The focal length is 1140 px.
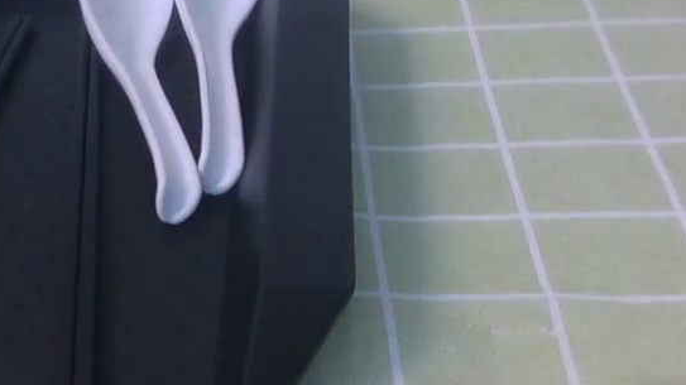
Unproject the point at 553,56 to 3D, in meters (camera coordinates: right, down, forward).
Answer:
(0.080, -0.052, 0.465)

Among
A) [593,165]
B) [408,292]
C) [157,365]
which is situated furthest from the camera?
[593,165]

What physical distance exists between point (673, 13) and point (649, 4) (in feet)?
0.035

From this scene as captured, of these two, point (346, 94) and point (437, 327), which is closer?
point (437, 327)

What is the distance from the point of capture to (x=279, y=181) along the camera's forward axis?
13.55 inches

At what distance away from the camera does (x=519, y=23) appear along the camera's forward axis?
19.10 inches

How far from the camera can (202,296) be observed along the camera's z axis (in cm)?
34.4

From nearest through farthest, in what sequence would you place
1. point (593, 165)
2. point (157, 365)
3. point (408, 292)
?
1. point (157, 365)
2. point (408, 292)
3. point (593, 165)

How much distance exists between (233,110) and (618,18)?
0.177 metres

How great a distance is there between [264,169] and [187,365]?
0.067 m

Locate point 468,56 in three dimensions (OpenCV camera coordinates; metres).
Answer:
(0.048, -0.052, 0.464)

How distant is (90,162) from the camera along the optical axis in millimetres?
397

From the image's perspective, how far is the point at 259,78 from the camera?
0.411 metres

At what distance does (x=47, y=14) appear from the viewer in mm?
476

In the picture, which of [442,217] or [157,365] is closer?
[157,365]

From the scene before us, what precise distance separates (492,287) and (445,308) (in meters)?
0.018

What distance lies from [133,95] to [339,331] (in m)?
0.115

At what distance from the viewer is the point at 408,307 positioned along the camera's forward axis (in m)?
0.348

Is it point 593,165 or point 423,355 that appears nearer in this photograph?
point 423,355

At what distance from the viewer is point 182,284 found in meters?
0.348

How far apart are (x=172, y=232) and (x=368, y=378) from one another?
0.086 m

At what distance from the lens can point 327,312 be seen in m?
0.306

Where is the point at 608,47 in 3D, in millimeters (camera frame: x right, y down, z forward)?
(101, -55, 471)
